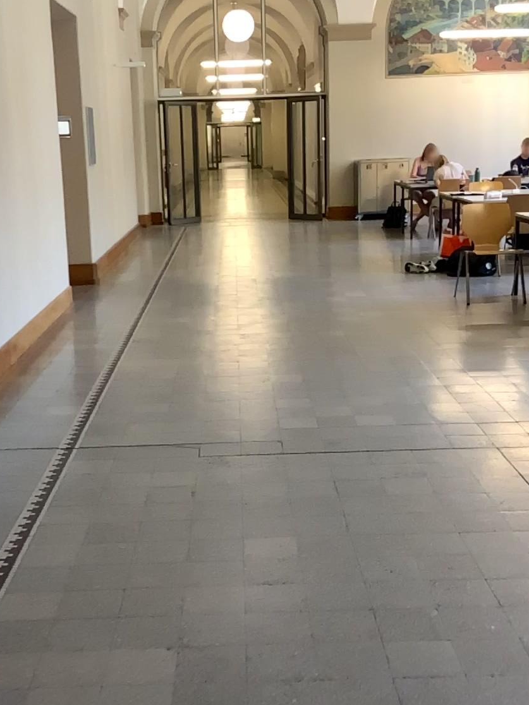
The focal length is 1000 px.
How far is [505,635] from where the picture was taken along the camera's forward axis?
3.00 metres

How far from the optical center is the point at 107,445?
193 inches

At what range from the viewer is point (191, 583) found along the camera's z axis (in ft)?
11.1

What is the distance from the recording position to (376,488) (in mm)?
4225

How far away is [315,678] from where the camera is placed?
9.12ft

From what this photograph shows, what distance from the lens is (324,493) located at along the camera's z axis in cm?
418

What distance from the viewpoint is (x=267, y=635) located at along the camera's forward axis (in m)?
3.01
